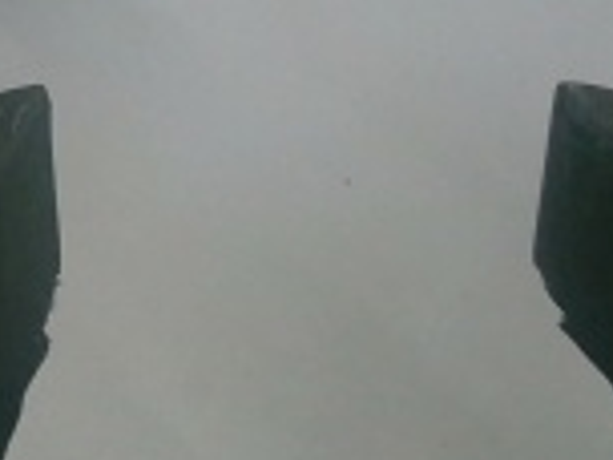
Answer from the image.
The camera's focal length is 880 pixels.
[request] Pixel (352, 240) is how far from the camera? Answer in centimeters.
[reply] About 23.6 centimeters
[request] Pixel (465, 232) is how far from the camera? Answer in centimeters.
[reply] About 23.9 centimeters
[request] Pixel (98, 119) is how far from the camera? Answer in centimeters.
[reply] About 25.6 centimeters
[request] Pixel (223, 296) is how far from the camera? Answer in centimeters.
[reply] About 22.6 centimeters
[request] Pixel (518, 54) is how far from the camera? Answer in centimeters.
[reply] About 27.5 centimeters
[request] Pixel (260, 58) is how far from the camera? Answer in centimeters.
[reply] About 27.1 centimeters
